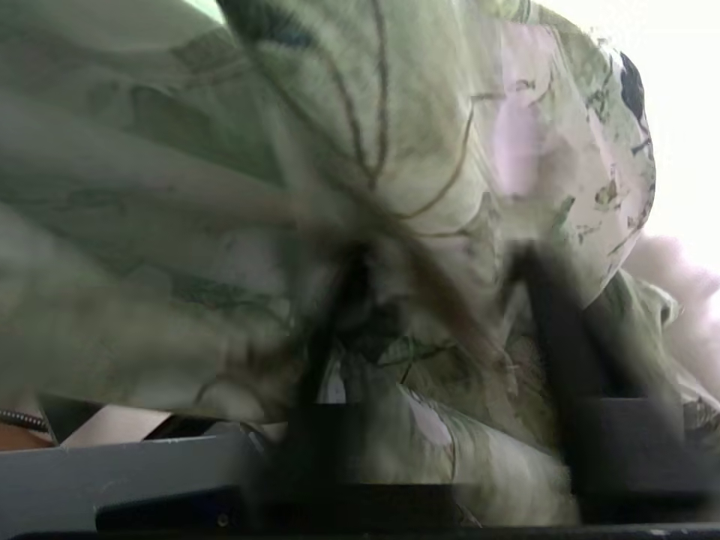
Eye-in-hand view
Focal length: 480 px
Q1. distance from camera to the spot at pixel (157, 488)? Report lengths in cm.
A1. 29.9 cm

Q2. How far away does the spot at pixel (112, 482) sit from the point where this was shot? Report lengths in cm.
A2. 27.8 cm

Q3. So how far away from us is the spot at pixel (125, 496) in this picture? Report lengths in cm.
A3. 27.8 cm

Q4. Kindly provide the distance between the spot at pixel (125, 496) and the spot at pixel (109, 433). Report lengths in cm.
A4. 20.2 cm

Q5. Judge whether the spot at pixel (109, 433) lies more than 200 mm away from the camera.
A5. Yes

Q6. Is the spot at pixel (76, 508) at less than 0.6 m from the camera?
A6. Yes

